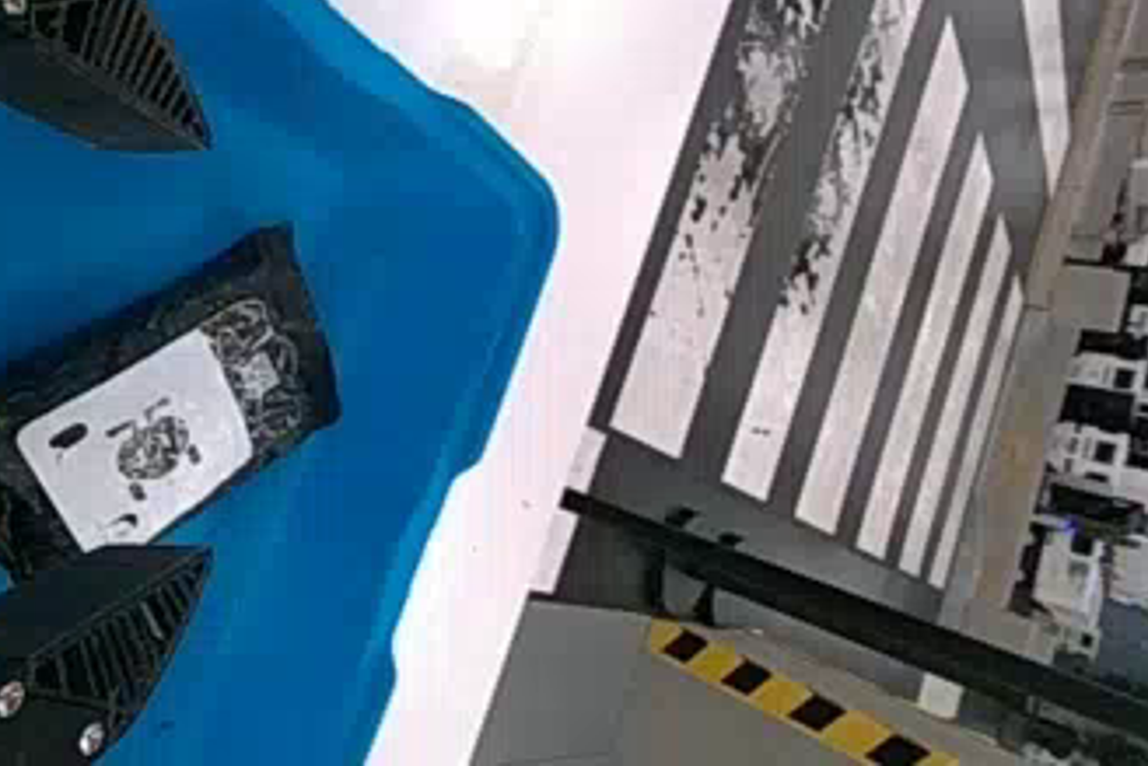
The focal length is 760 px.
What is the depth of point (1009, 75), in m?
4.038
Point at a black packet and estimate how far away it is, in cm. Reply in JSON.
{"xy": [78, 449], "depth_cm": 23.2}
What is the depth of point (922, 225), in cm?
345.9
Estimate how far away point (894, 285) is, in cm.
332.1
